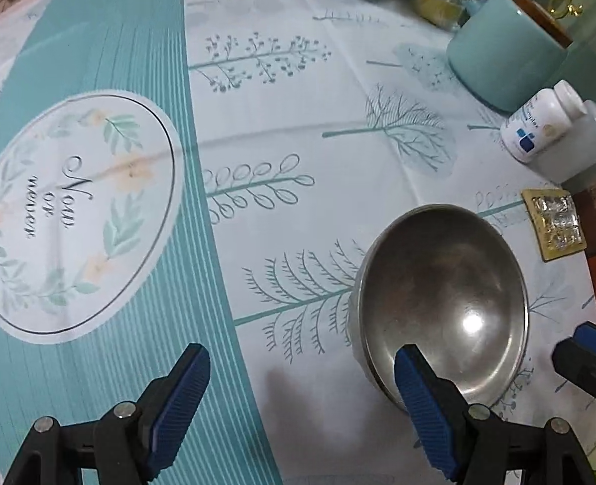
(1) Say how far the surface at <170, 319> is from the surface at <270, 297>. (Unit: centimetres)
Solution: around 5.9 cm
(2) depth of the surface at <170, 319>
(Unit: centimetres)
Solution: around 15.9 cm
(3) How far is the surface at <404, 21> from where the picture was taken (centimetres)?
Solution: around 29.7 cm
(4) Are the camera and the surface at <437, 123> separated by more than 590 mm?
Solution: no
